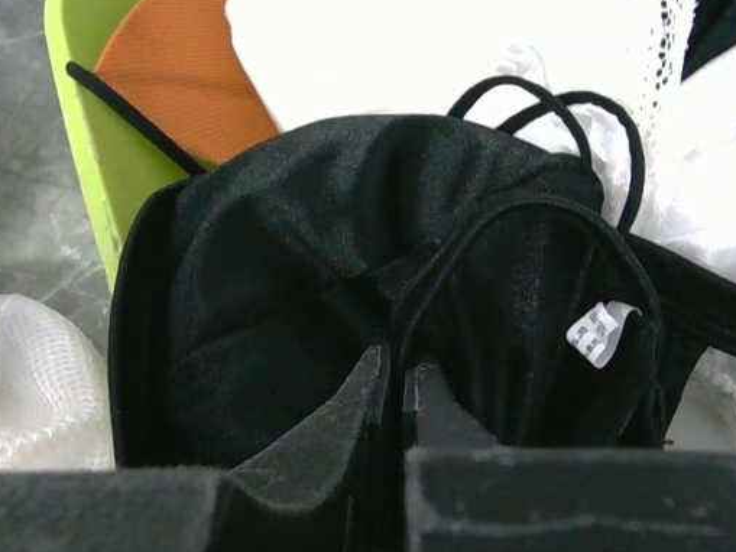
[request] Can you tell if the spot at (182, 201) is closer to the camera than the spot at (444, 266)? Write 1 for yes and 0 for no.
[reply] 0
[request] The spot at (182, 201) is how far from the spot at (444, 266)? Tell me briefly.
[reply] As the crow flies, the spot at (444, 266) to the spot at (182, 201) is 7.7 centimeters.
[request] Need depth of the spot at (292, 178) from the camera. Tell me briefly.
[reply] In camera coordinates, the spot at (292, 178) has a depth of 15.7 centimeters.
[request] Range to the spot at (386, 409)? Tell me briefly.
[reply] The z-distance from the camera to the spot at (386, 409) is 10.4 centimeters.
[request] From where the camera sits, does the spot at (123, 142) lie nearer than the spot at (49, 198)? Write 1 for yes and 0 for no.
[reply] 1
